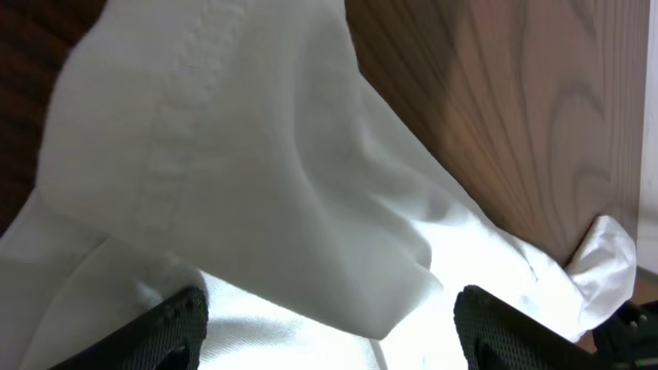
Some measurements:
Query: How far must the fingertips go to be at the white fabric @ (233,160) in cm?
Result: 4.8 cm.
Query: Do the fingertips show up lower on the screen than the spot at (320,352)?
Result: No.
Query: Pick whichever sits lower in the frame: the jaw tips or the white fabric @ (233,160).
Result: The jaw tips.
